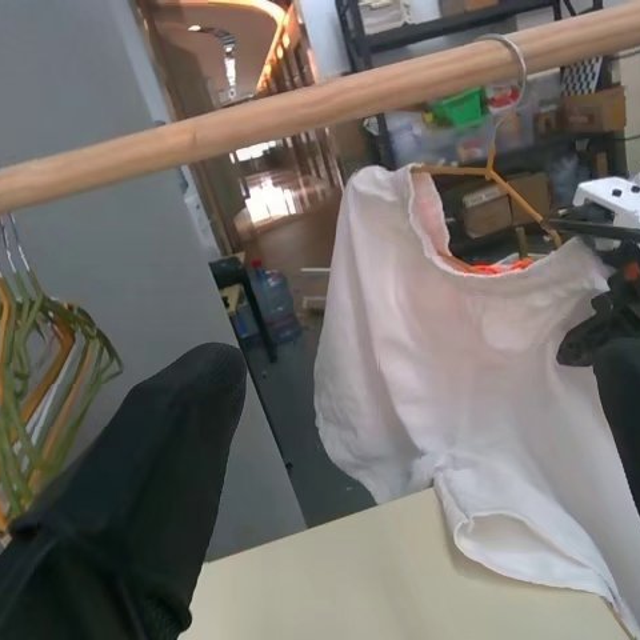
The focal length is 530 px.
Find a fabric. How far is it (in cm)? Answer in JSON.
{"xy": [446, 392], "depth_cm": 47.3}
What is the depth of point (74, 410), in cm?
41.5
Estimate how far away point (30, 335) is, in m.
0.377
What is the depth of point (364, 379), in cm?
53.8
